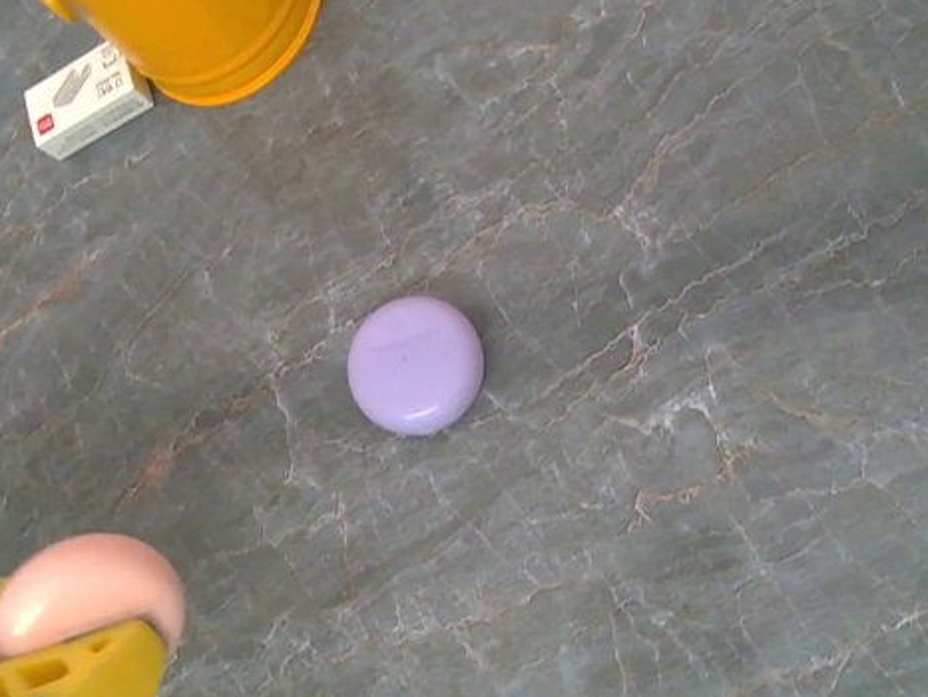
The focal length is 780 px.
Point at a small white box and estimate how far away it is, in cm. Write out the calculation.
Location: (96, 94)
Opposite edges: (65, 68), (103, 133)
Span in pixels = √((103 - 65)² + (133 - 68)²) = 75 px
Physical span ≈ 3.2 cm
Distance = focal length × physical span / span in pixels = 780 × 3.2 / 75 = 33.3 cm
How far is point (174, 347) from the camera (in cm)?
32.6
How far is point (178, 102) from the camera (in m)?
0.343
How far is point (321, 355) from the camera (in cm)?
30.4
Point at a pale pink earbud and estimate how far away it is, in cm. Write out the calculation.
Location: (92, 582)
Opposite edges: (82, 536), (88, 632)
Span in pixels = √((88 - 82)² + (632 - 536)²) = 96 px
Physical span ≈ 2.5 cm
Distance = focal length × physical span / span in pixels = 780 × 2.5 / 96 = 20.3 cm
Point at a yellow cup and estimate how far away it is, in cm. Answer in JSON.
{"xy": [212, 36], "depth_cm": 29.7}
